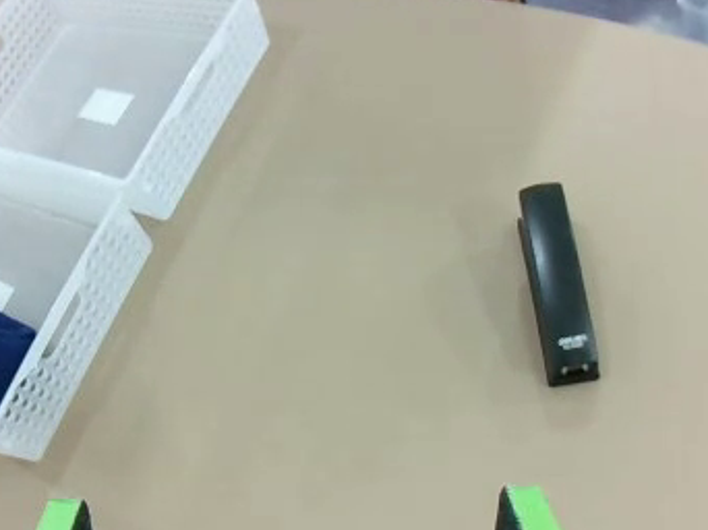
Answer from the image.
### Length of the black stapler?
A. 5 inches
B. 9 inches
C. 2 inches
A

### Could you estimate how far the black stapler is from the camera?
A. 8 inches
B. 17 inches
B

